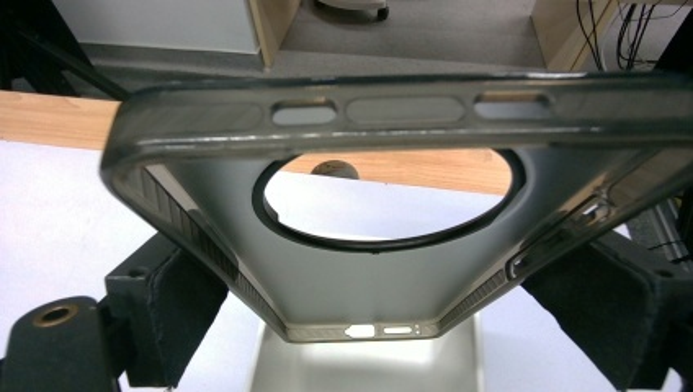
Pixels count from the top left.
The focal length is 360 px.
[request] What's the z-distance of the surface at x=545, y=216 from the camera? Tell me briefly.
[reply] Around 0.065 m.
[request] Camera-to-surface at x=458, y=173 range? Tell me briefly.
[reply] 0.348 m, roughly.
[request] Can you tell how far the surface at x=90, y=231 is from the camera? Tell me briefly.
[reply] Close to 0.304 m.
[request] Work out how far the surface at x=409, y=285 is from the camera's viewpoint. Tell me briefly.
[reply] 0.099 m from the camera.
[request] What distance separates the surface at x=152, y=92 from the camera? Tell me briefly.
[reply] Depth: 0.046 m.
[request] Find which of the surface at x=334, y=193 and the surface at x=478, y=278 lies farther from the camera. Answer in a sentence.
[reply] The surface at x=334, y=193 is farther.
[request] How far are the surface at x=152, y=92 and the surface at x=334, y=193 from each other? Tell me briefly.
[reply] Close to 0.276 m.
[request] Now find how far the surface at x=478, y=278 is from the surface at x=409, y=285. Tell me briefly.
[reply] Estimated: 0.018 m.
